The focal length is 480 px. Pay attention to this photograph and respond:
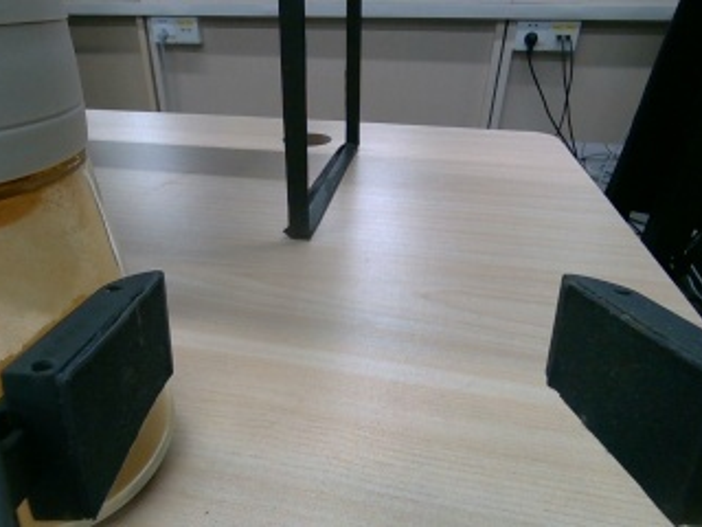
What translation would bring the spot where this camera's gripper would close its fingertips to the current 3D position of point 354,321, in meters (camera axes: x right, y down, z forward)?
(0.001, 0.024, 0.137)

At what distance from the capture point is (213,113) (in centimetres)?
165.8

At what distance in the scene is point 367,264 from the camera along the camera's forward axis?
302 millimetres

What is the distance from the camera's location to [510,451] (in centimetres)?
18.3

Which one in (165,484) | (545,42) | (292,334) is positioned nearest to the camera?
(165,484)

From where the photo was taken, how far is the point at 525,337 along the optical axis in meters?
0.244

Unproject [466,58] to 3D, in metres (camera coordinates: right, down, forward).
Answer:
(0.338, -0.609, 1.443)

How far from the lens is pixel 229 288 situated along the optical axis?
0.272 metres

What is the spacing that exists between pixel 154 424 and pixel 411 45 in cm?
148.7

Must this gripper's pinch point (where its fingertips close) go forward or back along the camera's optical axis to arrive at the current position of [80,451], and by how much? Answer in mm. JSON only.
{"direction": "back", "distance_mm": 52}

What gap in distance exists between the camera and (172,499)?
15.7 centimetres

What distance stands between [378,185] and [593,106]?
4.329 feet

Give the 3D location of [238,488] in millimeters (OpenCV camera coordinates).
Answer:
(-39, 78, 163)

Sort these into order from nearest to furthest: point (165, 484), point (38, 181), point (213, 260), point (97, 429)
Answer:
point (97, 429) → point (38, 181) → point (165, 484) → point (213, 260)

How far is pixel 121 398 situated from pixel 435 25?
60.67 inches

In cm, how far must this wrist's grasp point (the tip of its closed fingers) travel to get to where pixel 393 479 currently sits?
9.1

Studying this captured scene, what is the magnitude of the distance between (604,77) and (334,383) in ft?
5.055

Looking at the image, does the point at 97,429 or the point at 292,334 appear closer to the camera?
the point at 97,429

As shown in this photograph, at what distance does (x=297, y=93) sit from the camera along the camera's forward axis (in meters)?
0.201

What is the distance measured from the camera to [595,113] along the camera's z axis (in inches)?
58.35

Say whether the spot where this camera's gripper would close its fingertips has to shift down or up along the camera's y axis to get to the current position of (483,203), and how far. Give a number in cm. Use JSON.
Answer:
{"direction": "up", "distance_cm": 5.5}

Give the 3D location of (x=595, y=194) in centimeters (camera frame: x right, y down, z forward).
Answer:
(20.5, -5.9, 42.0)

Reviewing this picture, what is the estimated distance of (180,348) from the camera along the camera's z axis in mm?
223

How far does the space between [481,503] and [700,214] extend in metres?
1.058

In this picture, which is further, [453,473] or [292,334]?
[292,334]

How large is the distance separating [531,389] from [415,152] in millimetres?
344
